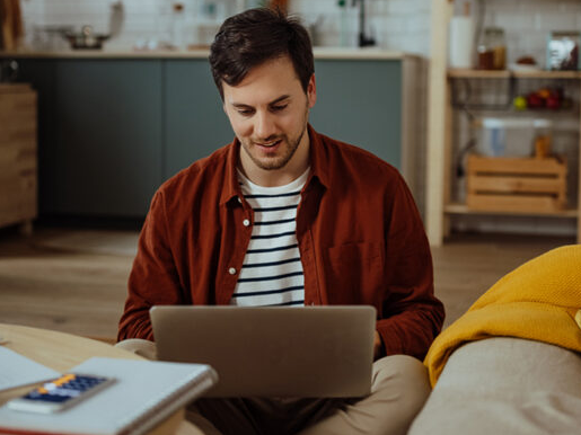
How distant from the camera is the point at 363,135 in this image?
4787 mm

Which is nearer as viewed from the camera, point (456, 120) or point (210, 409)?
point (210, 409)

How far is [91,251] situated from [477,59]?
2.14 meters

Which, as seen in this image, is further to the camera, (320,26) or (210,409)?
(320,26)

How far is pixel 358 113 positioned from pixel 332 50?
1.10 ft

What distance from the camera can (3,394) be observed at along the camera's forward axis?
1.15 metres

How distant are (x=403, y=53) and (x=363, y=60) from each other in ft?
0.66

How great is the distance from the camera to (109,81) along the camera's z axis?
16.8ft

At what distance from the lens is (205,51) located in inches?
195

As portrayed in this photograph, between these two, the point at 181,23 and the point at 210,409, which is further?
the point at 181,23

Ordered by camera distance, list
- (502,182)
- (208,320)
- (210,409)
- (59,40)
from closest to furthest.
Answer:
1. (208,320)
2. (210,409)
3. (502,182)
4. (59,40)

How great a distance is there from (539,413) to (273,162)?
74 centimetres

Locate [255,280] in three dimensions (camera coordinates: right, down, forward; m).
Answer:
(-0.06, 0.12, 1.80)

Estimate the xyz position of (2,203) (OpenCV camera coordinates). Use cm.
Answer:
(-142, -7, 488)

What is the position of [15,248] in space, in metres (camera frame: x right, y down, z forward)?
(-1.32, 0.15, 4.73)

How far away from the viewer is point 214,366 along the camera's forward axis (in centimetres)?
134

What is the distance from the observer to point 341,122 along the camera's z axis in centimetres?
481

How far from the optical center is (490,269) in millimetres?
4132

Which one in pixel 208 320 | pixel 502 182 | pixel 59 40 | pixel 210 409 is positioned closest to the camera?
pixel 208 320

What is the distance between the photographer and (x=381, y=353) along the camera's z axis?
1.71 metres

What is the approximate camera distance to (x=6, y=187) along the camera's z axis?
16.1ft

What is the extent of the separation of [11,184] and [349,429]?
380 cm

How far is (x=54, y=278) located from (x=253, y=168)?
235 centimetres
